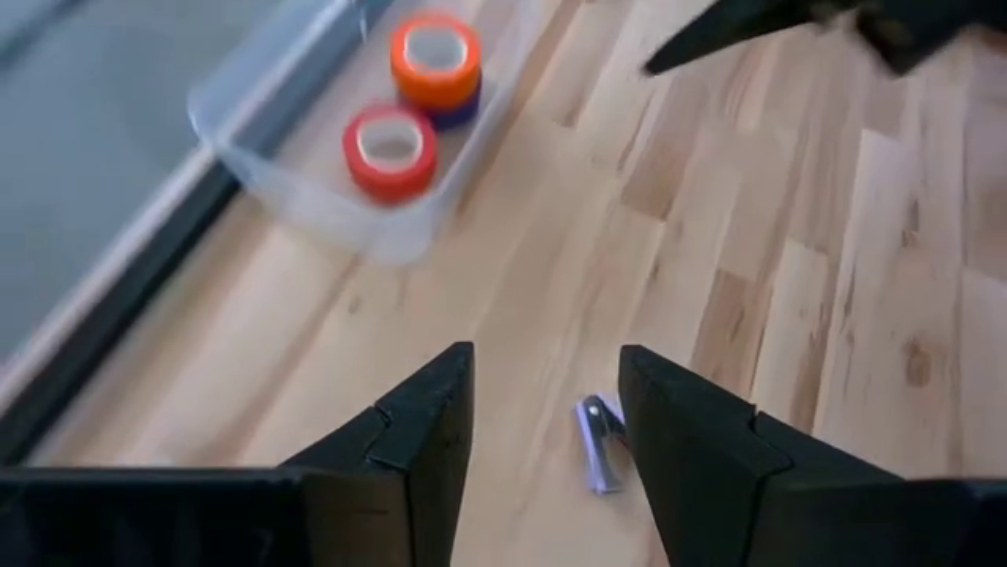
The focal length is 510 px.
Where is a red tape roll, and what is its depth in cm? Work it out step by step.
Position in the image: (389, 139)
Endpoints: (390, 104), (390, 203)
Span in the image = 203 − 104 = 99 px
True span ≈ 6.9 cm
Distance = focal length × true span / span in the image = 510 × 6.9 / 99 = 35.5 cm
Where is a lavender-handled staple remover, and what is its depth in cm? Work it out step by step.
Position in the image: (600, 411)
Endpoints: (595, 396), (613, 490)
Span in the image = √((613 − 595)² + (490 − 396)²) = 96 px
True span ≈ 5.5 cm
Distance = focal length × true span / span in the image = 510 × 5.5 / 96 = 29.2 cm
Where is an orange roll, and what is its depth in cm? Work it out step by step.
Position in the image: (435, 44)
Endpoints: (390, 60), (480, 60)
Span in the image = 480 − 390 = 90 px
True span ≈ 6.0 cm
Distance = focal length × true span / span in the image = 510 × 6.0 / 90 = 34.0 cm
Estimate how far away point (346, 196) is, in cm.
35.3
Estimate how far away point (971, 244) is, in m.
0.408
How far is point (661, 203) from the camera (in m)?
0.385
